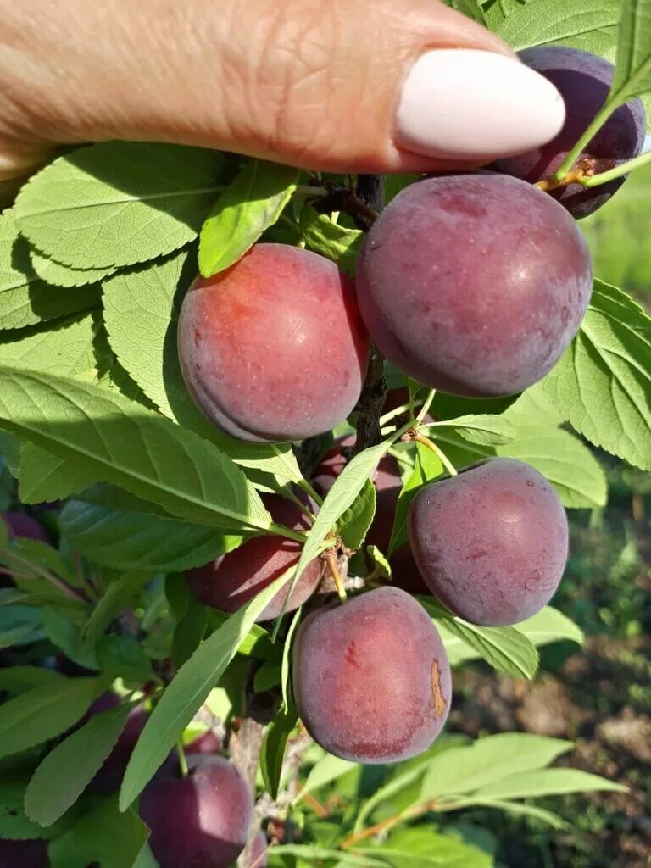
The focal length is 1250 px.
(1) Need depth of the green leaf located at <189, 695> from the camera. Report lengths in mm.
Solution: Looks like 181 mm.
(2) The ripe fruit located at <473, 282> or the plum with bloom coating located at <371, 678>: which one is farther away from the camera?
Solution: The plum with bloom coating is deeper.
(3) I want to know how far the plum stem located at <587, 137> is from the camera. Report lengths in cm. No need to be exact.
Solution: 16 cm.
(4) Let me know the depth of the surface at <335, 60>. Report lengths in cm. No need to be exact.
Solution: Approximately 16 cm.
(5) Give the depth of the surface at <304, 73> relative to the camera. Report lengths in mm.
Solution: Roughly 166 mm from the viewpoint.
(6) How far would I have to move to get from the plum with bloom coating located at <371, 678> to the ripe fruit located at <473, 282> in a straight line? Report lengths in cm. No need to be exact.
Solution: Estimated: 7 cm.
